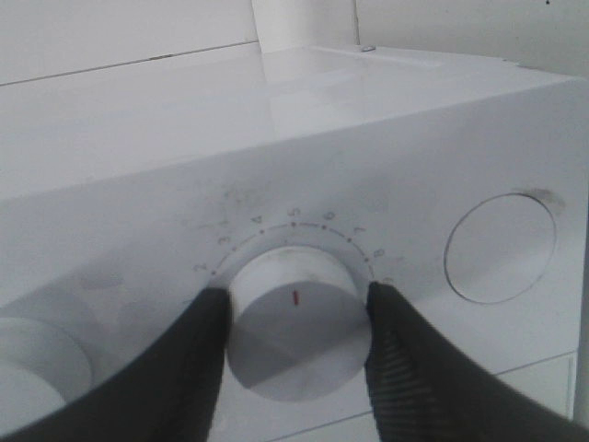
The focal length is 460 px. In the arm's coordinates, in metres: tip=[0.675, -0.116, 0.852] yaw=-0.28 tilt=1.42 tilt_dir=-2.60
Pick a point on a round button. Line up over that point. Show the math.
Round button: at (499, 250)
Going straight down, the gripper lands at: (294, 322)
Error right in the picture: about -0.009 m, after correcting for the viewing angle (in raw pixels, the point is right of the landing spot)
Error up in the picture: about -0.007 m, after correcting for the viewing angle (in raw pixels, the point is above the landing spot)
Picture right, in the arm's axes = (cos(yaw), sin(yaw)) = (cos(-0.28), sin(-0.28)) = (0.961, -0.276)
Picture up, in the arm's axes = (-sin(yaw), cos(yaw)) = (0.276, 0.961)
Move = error right * picture right + error up * picture up = -0.009 * (0.961, -0.276) + (-0.007) * (0.276, 0.961) = (-0.011, -0.004) m
Target = tip + move = (0.675, -0.116) + (-0.011, -0.004) = (0.664, -0.120) m
Length of the move = sqrt((-0.011)^2 + (-0.004)^2) = 0.012 m
Lined up before moving (within 0.02 m)? 0.012 < 0.02, so yes
